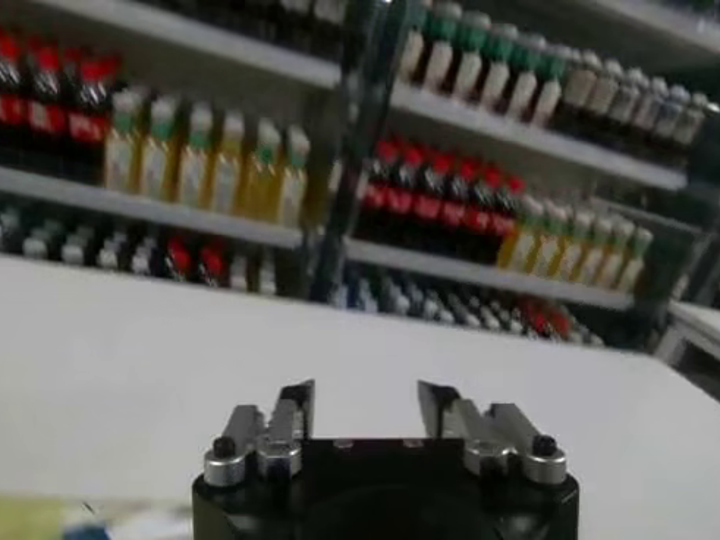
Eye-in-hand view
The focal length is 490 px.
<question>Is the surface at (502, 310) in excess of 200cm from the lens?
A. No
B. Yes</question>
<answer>A.</answer>
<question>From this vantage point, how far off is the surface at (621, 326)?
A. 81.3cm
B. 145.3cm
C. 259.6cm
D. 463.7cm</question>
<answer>B.</answer>
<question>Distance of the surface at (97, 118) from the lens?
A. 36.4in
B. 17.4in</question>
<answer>A.</answer>
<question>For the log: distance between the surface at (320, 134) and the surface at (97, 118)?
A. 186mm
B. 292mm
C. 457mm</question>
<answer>C.</answer>
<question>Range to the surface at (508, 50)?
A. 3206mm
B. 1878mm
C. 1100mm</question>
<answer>C.</answer>
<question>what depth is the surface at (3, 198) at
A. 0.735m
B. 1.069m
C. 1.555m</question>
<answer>B.</answer>
